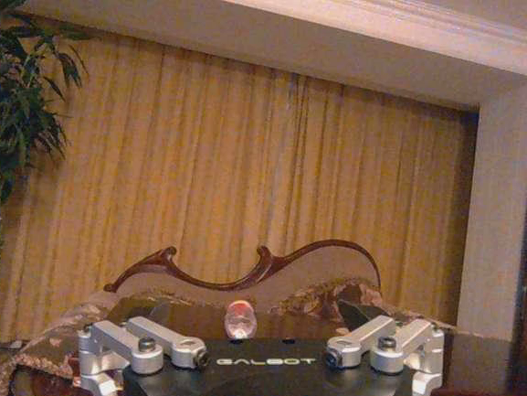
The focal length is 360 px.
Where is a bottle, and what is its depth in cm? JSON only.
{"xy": [240, 320], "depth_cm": 71.6}
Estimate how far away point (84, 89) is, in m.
2.536
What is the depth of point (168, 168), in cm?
264.4
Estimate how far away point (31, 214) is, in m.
2.470
